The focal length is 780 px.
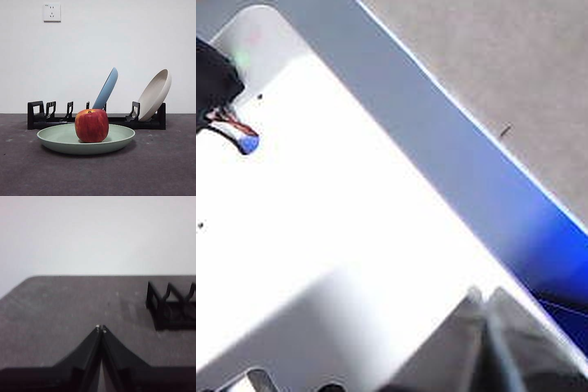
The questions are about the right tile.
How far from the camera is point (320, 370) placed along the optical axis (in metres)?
0.512

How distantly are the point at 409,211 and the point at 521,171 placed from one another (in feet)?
0.255

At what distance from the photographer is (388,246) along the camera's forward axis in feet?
1.692

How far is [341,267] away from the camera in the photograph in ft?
1.729

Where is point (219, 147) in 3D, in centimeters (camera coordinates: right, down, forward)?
(-12.7, -3.7, 60.4)

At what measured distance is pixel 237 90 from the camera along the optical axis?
24.02 inches

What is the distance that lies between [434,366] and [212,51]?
20.87 inches

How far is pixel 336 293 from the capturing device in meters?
0.523

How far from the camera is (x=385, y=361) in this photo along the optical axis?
1.620 feet

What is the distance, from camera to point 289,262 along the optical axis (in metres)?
0.547

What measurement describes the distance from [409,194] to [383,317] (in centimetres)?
8.2

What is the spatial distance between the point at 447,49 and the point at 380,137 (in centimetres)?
7.7

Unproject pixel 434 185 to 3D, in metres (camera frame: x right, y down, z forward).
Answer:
(0.027, -0.007, 0.518)

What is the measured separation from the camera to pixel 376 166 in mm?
539

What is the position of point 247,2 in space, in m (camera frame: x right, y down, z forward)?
(-0.304, -0.411, 1.700)

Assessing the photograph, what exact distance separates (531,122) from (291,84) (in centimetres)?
19.4

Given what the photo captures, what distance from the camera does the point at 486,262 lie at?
1.583 feet

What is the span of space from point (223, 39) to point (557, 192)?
12.31 inches
